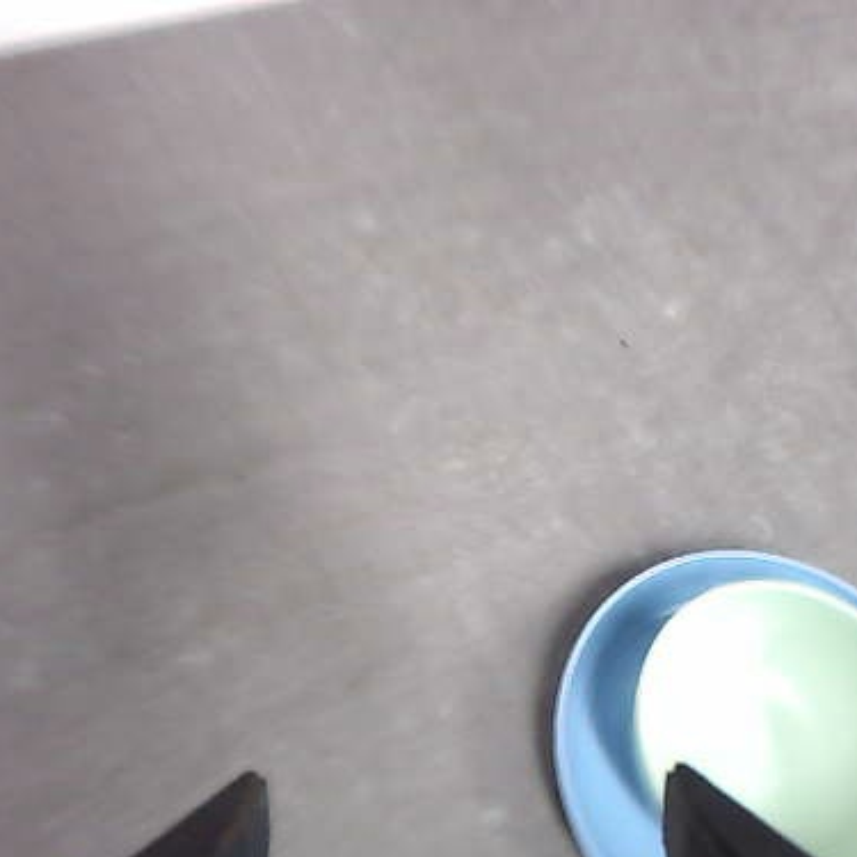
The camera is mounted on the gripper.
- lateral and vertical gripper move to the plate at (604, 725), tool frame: 2.4 inches to the right / 6.7 inches down
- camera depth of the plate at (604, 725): 18.6 inches
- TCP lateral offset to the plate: 2.4 inches to the right
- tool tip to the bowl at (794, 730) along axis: 12.8 inches
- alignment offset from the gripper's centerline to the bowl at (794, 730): 6.0 inches to the right / 7.1 inches down
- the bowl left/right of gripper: right
